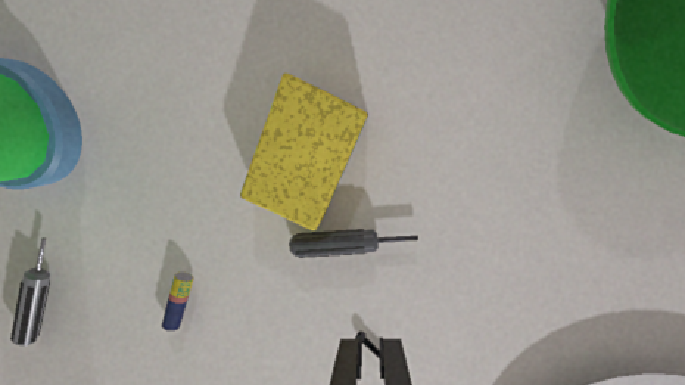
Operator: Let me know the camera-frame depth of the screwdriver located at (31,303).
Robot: 0.304 m, roughly.
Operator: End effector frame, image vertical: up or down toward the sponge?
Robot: In the picture, up.
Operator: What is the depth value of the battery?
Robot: 0.300 m.
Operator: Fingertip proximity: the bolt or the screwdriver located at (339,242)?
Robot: The screwdriver is the nearer one.
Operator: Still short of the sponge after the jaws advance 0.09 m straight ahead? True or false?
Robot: true
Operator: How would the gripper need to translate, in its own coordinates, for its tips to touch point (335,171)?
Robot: Looks like 0.024 m left, 0.049 m up and 0.127 m forward.
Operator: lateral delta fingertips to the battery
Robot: It comes to 0.156 m left.
